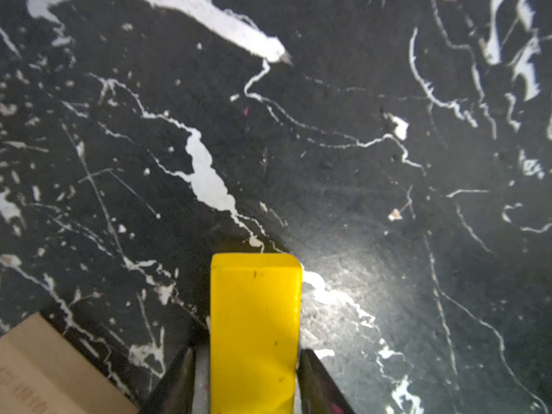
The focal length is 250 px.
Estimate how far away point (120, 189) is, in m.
0.088
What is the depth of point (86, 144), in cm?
8.5
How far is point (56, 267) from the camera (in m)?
0.090
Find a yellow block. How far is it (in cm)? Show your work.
Location: (255, 281)
Edge pixels: (210, 352), (297, 354)
Size in pixels = √((297 - 210)² + (354 - 352)²) = 87 px
Real size ≈ 2.8 cm
Distance = focal length · real size / size in pixels = 250 · 2.8 / 87 = 8.0 cm
